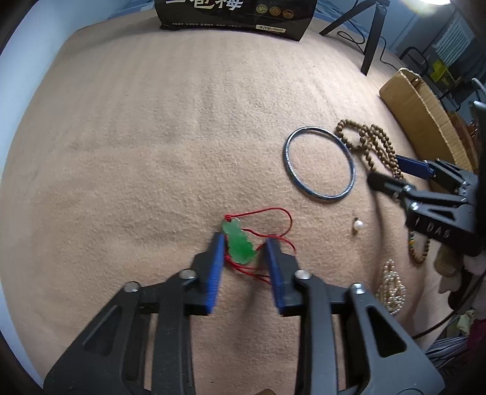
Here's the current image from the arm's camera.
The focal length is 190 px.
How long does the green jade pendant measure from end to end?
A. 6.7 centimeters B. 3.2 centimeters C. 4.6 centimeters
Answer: B
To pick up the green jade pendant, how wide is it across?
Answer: 1.4 centimeters
